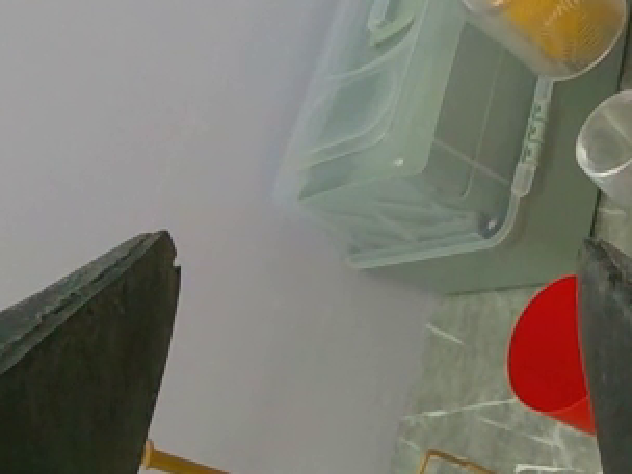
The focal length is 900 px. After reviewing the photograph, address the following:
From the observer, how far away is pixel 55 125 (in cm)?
72.8

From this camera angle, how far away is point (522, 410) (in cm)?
74.0

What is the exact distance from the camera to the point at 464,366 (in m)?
0.821

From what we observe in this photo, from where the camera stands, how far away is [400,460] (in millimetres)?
842

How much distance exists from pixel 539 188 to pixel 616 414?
1.938ft

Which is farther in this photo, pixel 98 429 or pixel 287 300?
pixel 287 300

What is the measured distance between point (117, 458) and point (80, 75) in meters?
0.656

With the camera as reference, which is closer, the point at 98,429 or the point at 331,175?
the point at 98,429

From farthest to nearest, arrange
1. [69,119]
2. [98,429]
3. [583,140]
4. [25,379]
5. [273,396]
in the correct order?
[273,396] → [69,119] → [583,140] → [98,429] → [25,379]

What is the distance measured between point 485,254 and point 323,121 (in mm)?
186

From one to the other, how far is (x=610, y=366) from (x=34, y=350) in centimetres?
7.3

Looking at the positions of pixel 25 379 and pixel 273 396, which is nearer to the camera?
pixel 25 379

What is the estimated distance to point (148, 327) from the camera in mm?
139

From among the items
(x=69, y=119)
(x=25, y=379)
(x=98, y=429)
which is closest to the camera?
(x=25, y=379)

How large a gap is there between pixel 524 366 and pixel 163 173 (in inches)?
14.53

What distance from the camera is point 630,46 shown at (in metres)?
0.809

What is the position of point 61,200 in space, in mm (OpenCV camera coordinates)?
(-197, -30, 726)

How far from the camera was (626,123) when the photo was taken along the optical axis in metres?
0.520

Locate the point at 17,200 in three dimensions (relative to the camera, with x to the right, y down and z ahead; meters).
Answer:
(-0.225, -0.029, 0.709)

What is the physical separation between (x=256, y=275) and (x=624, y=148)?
0.382 meters

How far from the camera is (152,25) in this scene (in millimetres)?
777

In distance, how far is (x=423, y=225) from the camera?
72.1 centimetres

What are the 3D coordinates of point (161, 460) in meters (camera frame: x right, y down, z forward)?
(-0.087, 0.128, 0.546)
